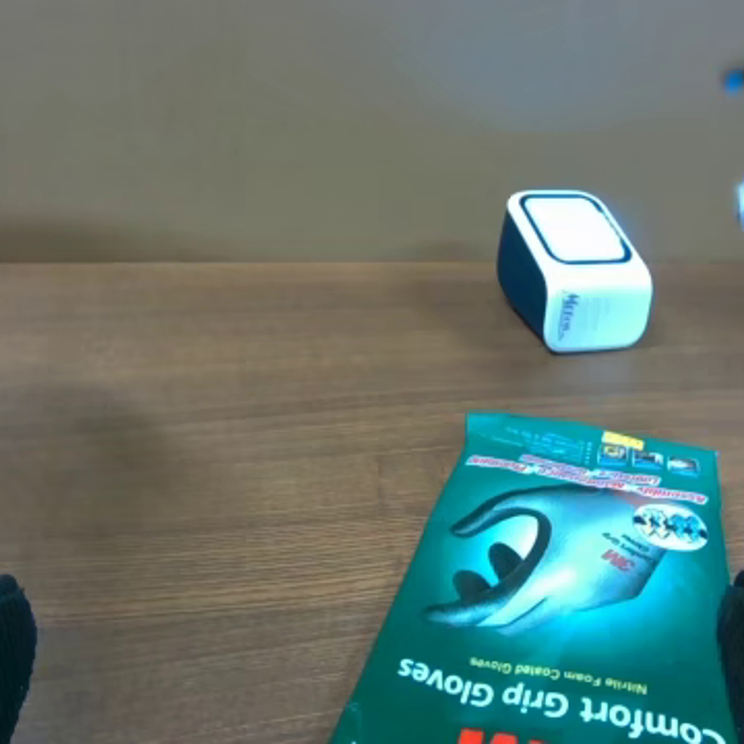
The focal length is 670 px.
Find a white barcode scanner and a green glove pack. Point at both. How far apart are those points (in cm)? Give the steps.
White barcode scanner: at (573, 271), depth ≈ 47.9 cm
Green glove pack: at (546, 647), depth ≈ 25.6 cm
Offset across the image ≈ 19.3 cm
Depth offset = 47.9 − 25.6 = 22.3 cm
Distance = √(offset across the image² + depth offset²) = √(19.3² + 22.3²) = 29.5 cm
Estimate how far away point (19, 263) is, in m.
0.561
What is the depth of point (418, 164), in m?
0.583
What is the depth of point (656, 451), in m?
0.353
